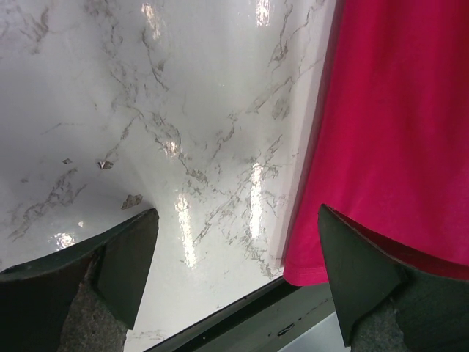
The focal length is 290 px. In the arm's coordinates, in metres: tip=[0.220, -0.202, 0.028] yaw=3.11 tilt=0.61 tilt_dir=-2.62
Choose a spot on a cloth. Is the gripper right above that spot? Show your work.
Cloth: at (390, 166)
Spot straight below the gripper: (214, 190)
Offset right in the image ≈ 0.161 m
Offset up in the image ≈ -0.029 m, ignoring height (the point only appears above the landing spot because of the viewpoint)
Image right, in the arm's axes = (cos(yaw), sin(yaw)) = (cos(3.11), sin(3.11)) = (-1.000, 0.032)
Image up, in the arm's axes = (-sin(yaw), cos(yaw)) = (-0.032, -1.000)
Move = offset right × image right + offset up × image up = 0.161 × (-1.000, 0.032) + (-0.029) × (-0.032, -1.000) = (-0.160, 0.034) m
Target = tip + move = (0.220, -0.202) + (-0.160, 0.034) = (0.060, -0.168) m
Distance to move = √((-0.160)² + 0.034²) = 0.164 m
Lined up (within 0.02 m)? 0.164 ≥ 0.02, so no
